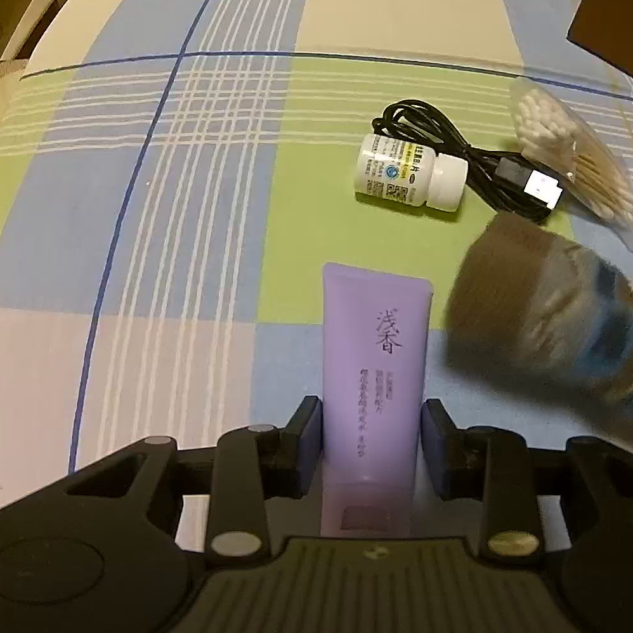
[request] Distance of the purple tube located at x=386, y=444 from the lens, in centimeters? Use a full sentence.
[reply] The z-distance from the camera to the purple tube located at x=386, y=444 is 13.9 centimeters.
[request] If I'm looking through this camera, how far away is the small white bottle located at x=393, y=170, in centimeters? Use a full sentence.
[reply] The small white bottle located at x=393, y=170 is at a depth of 19.6 centimeters.
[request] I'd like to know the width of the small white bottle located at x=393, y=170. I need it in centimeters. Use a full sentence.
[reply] The small white bottle located at x=393, y=170 has a width of 2.7 centimeters.
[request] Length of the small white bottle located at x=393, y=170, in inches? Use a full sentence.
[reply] Based on the photo, the length of the small white bottle located at x=393, y=170 is estimated at 1.9 inches.
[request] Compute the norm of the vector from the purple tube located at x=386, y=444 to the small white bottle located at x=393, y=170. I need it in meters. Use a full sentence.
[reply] A straight line from the purple tube located at x=386, y=444 to the small white bottle located at x=393, y=170 would be 0.114 meters long.
